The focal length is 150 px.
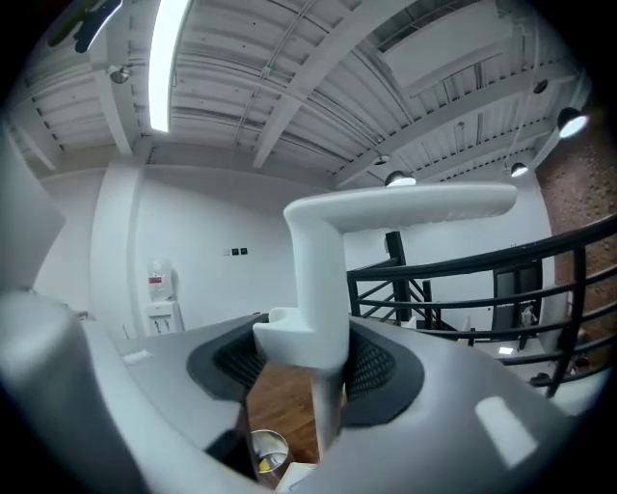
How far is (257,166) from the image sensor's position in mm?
2157

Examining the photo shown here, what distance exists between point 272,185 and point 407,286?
256.2 cm

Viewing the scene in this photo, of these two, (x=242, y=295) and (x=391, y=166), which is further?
(x=391, y=166)

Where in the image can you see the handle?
[320, 288]

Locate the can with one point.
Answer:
(269, 453)

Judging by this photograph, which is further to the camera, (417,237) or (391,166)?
(417,237)

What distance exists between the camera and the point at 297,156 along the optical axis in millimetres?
2490

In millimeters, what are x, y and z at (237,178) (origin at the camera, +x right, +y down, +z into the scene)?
(-1052, -1030, 2069)

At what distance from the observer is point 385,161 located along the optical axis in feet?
6.431

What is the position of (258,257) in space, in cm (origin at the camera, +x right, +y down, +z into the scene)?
(-67.0, 19.8, 207.9)

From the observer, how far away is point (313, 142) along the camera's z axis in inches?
85.86

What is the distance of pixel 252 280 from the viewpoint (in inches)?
77.10

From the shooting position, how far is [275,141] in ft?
5.575

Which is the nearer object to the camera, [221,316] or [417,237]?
[221,316]

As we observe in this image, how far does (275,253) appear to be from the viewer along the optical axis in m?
2.230

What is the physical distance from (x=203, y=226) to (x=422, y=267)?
7.469 ft

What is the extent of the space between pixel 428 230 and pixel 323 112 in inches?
203.51

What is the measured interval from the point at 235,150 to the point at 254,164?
16.95 inches

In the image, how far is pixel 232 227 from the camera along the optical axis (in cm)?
194.2
